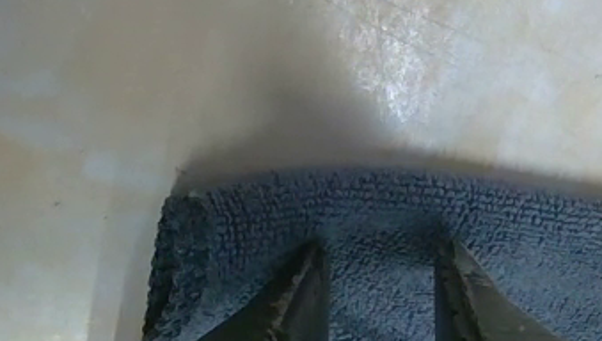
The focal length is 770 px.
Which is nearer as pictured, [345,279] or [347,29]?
[347,29]

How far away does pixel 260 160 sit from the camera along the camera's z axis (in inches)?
5.42

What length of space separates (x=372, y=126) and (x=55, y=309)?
6.7 cm

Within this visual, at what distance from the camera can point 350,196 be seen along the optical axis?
142mm

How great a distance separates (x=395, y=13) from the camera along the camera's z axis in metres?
0.128

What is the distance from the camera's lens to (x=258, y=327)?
10.0 centimetres

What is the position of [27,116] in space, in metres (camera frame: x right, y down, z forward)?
(-0.043, -0.009, 0.126)

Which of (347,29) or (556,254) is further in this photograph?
(556,254)

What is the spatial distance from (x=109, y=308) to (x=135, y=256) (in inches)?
0.51

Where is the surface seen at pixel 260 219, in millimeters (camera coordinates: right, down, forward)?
(-7, 9, 140)

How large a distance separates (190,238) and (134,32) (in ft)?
0.125

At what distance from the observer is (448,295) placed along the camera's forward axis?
11.6 centimetres

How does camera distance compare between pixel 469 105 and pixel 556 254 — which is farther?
pixel 556 254

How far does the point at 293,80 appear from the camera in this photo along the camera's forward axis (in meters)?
0.131

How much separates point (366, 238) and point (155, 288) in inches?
1.60

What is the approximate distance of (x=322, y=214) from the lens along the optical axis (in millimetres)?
143

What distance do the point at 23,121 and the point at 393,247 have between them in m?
0.071

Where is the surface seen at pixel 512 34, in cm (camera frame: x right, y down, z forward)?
(3.8, -2.4, 13.4)

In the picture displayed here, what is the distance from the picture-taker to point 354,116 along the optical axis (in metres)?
0.137

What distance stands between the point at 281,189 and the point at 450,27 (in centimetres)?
4.1

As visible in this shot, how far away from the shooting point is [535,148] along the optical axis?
0.487ft
